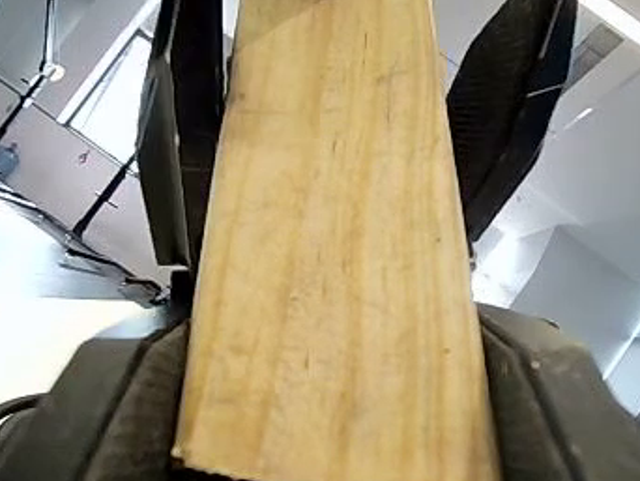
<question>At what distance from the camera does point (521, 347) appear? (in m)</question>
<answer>0.071 m</answer>
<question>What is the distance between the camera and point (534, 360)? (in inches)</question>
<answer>2.7 in</answer>
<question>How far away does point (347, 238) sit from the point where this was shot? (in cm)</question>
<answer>8.9 cm</answer>
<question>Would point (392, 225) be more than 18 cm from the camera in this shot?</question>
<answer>no</answer>
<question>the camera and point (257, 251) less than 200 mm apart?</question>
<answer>yes</answer>
